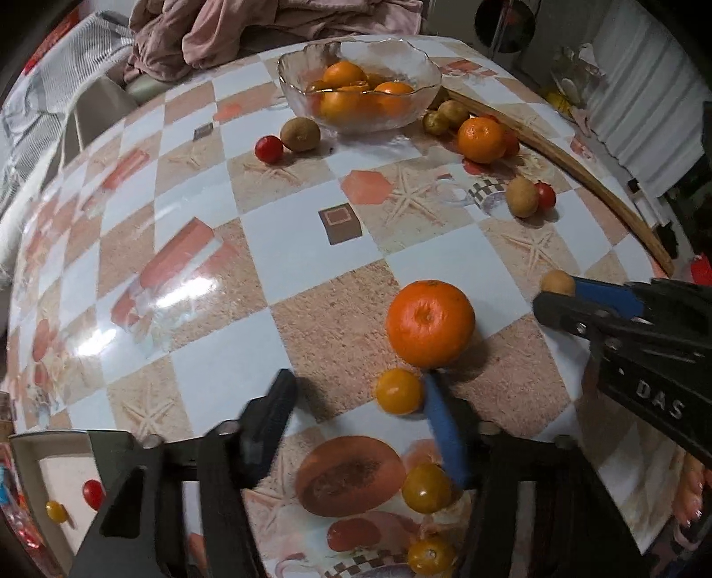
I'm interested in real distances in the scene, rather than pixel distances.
The vector from point (277,464) to point (515,226) has a length of 20 cm.
Measured in 3D, the distance from point (388,443) to point (315,270) is 9 cm.
The camera is separated from point (313,131) by 16 cm.
The distance between the lens and point (277,464) is 11 cm.
The picture puts point (388,443) at a depth of 12 cm.
Along the camera's viewing axis, point (315,270) is 14 cm out.
The camera sees point (562,328) at a depth of 11 cm.
A straight line from point (562,328) to point (288,135) would be 20 cm long.
